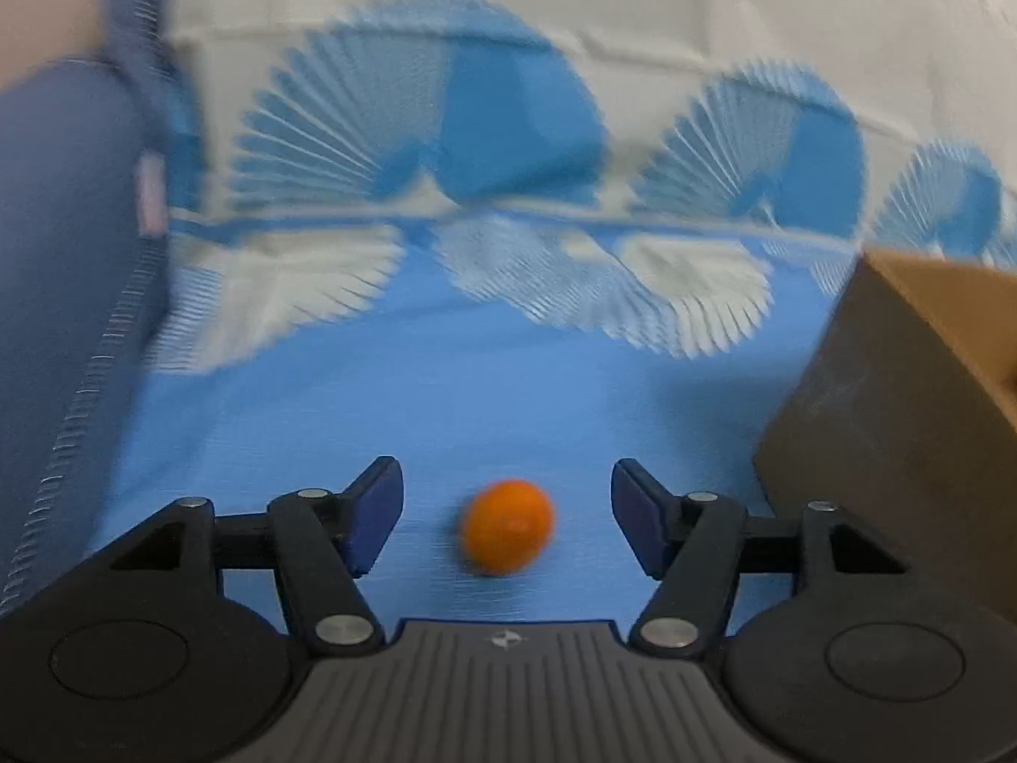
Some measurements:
Input: Quick check: how far is the cardboard box at x=953, y=407 from the small orange at x=507, y=525?
A. 29 centimetres
B. 79 centimetres
C. 18 centimetres
D. 48 centimetres
Output: C. 18 centimetres
Input: will need to grip the small orange at x=507, y=525, how wide is it
A. 4 centimetres
B. 2 centimetres
C. 3 centimetres
D. 1 centimetre
Output: A. 4 centimetres
Input: What's farther from the viewpoint: the small orange at x=507, y=525 or the cardboard box at x=953, y=407?
A. the small orange
B. the cardboard box
Output: A. the small orange
